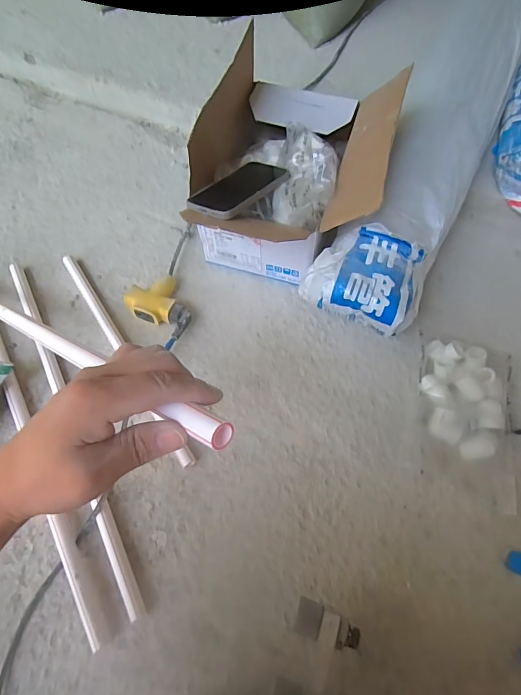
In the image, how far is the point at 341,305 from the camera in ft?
1.871

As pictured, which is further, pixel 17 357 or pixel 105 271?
pixel 105 271

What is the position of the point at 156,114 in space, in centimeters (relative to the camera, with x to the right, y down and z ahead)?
(-24.0, -53.5, 92.2)

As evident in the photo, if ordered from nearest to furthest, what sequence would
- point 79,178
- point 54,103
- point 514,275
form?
point 514,275
point 79,178
point 54,103

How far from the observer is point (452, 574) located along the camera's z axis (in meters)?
0.505

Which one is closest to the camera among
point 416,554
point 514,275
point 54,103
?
point 416,554

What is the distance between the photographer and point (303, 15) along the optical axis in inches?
38.07

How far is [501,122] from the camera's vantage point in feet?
2.567

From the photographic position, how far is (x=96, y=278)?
72.9cm

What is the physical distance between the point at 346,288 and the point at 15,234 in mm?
648

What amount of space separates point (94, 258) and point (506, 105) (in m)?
0.861

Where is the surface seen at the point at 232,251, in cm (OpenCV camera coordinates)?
(-4.8, -16.3, 68.1)

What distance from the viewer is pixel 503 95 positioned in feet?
2.646

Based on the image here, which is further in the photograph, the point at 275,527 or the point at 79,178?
the point at 79,178

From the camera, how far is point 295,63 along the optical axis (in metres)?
0.948

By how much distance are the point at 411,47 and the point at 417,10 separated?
180mm

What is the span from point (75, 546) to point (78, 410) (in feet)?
1.314

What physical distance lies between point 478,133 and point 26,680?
3.485 feet

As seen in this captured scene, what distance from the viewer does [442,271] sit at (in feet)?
2.386

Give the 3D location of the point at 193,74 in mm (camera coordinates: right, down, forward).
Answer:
(-154, -628, 922)

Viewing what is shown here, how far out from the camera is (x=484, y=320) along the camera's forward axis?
676mm

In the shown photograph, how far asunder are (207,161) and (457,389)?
1.636ft

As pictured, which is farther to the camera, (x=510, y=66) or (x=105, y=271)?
(x=510, y=66)
